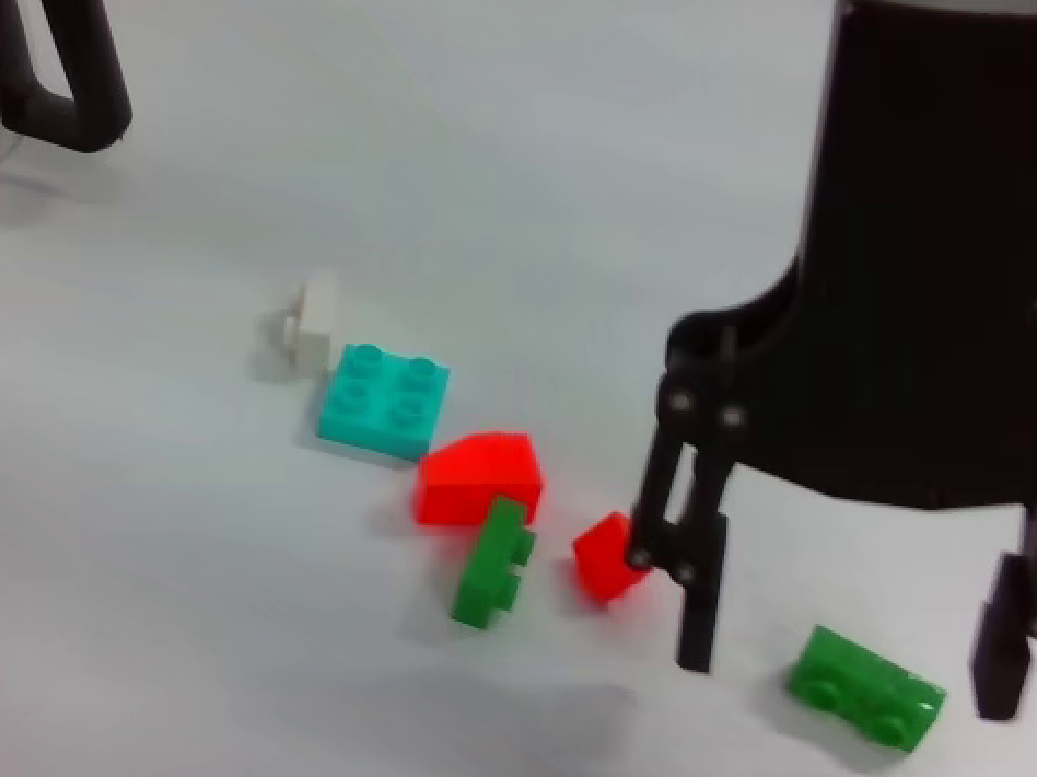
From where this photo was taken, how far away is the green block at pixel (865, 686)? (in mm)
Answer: 306
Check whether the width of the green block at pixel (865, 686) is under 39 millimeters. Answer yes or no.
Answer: yes
